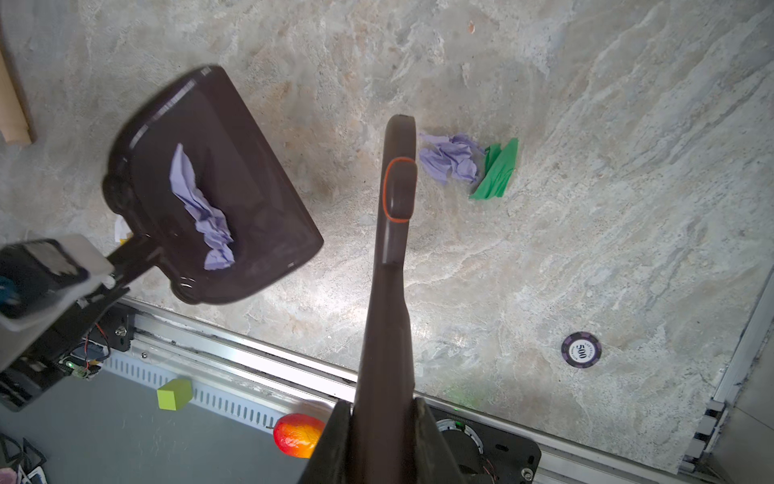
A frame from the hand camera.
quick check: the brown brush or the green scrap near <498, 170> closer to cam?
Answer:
brown brush
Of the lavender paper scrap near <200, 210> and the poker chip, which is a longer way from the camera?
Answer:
poker chip
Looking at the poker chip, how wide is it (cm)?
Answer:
4.1
